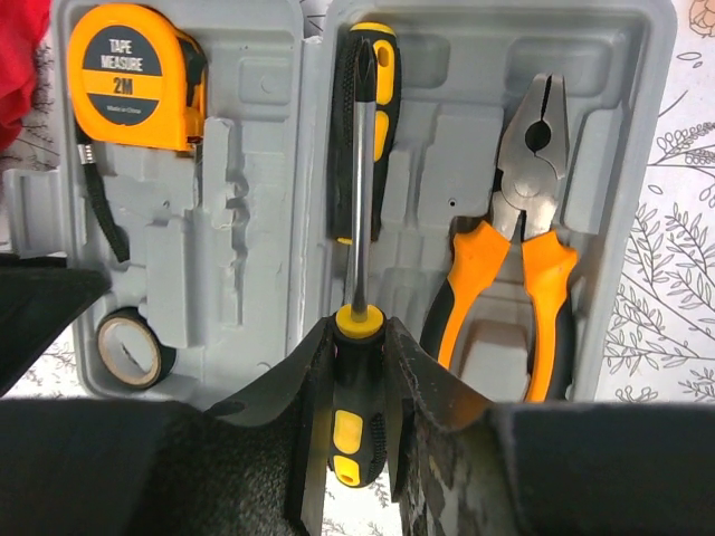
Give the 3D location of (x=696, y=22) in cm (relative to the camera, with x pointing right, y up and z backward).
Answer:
(12.1, 9.0, -15.6)

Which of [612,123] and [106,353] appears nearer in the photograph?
[612,123]

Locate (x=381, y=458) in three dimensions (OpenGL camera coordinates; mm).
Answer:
(7, -65, -153)

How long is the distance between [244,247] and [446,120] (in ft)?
0.362

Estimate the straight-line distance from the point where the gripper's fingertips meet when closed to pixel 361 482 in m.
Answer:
0.058

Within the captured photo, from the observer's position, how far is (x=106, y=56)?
18.3 cm

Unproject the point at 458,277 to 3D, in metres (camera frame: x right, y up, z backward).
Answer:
(0.039, -0.002, -0.174)

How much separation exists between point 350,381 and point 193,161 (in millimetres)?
126

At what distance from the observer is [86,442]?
0.033m

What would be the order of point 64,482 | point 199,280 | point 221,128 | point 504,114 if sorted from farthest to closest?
point 199,280, point 221,128, point 504,114, point 64,482

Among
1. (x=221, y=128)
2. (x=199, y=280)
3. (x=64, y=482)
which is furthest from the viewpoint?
(x=199, y=280)

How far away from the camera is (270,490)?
53 mm

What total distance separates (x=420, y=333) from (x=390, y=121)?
0.287ft

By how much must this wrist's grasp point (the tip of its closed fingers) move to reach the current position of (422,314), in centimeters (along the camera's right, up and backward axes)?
(2.7, 0.1, -4.0)

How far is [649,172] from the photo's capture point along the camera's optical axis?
16.9cm

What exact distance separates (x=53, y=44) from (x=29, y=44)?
38 millimetres

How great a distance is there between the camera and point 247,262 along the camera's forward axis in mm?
213

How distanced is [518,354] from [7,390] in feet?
0.735

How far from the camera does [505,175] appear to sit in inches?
6.46

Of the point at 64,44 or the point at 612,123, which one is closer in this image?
the point at 612,123

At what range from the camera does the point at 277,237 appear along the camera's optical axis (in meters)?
0.194

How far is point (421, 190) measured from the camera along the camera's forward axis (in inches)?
6.89

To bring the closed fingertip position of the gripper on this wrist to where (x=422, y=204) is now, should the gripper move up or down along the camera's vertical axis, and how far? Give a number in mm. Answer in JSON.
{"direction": "up", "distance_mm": 46}

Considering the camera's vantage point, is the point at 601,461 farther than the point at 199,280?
No

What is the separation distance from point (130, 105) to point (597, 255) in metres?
0.201

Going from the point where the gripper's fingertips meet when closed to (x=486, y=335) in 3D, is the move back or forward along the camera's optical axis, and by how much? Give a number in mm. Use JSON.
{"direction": "forward", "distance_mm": 32}

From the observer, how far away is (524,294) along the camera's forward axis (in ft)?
0.586
